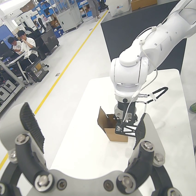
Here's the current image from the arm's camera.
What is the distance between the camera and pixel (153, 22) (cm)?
I'd say 103 cm.
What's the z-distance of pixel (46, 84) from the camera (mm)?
Pixel (46, 84) sits about 2696 mm away.
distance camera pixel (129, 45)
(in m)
Looks like 1.24 m.
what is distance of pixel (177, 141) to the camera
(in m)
That's 0.44 m.
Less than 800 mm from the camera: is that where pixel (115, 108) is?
yes
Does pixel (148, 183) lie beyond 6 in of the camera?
yes
